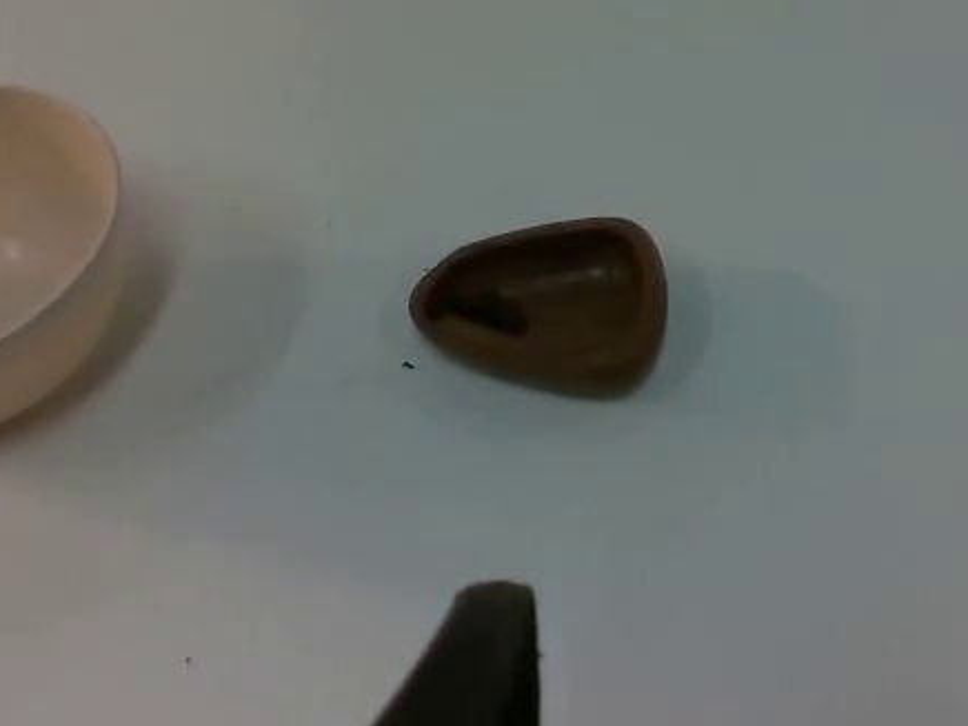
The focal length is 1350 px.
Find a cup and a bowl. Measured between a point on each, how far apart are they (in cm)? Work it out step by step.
Cup: at (547, 307), depth ≈ 50.1 cm
Bowl: at (34, 212), depth ≈ 53.9 cm
Offset across the image ≈ 20.7 cm
Depth offset = 53.9 - 50.1 = 3.8 cm
Straight-line distance = √(offset across the image² + depth offset²) = √(20.7² + 3.8²) = 21.0 cm
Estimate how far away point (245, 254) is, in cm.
54.3
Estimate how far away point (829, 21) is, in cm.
62.3
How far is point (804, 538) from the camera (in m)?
0.443
